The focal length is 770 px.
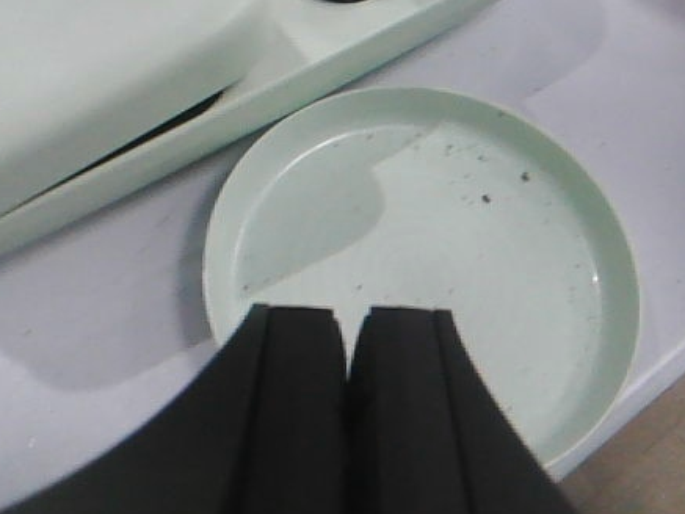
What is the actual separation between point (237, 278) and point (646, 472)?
2.998 feet

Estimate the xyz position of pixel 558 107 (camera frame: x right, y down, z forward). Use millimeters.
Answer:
(112, -77, 393)

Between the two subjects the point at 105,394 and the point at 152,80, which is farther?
the point at 105,394

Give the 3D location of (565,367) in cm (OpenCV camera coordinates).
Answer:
(9.5, 4.7, 33.6)

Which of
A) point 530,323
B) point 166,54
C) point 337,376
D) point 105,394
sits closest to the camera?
point 337,376

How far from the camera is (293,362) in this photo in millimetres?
101

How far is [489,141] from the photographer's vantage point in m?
0.38

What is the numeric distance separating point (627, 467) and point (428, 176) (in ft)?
2.80

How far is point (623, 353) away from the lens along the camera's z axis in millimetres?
328

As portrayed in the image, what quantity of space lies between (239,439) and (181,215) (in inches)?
10.95

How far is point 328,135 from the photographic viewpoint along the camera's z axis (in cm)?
36.5

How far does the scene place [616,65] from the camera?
0.41 m

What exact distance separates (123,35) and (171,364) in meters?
0.14

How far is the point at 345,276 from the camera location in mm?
343

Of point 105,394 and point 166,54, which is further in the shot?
point 105,394

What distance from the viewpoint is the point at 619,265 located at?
13.62 inches

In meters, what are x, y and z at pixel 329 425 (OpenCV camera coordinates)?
(-0.001, 0.019, 0.089)

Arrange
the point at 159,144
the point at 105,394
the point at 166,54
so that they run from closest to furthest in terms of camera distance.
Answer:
the point at 166,54
the point at 159,144
the point at 105,394

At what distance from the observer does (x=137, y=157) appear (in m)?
0.29

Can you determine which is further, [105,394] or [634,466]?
[634,466]

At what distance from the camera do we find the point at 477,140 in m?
0.38

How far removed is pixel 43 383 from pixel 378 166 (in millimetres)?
172

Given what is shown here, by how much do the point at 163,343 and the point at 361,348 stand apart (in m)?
0.23
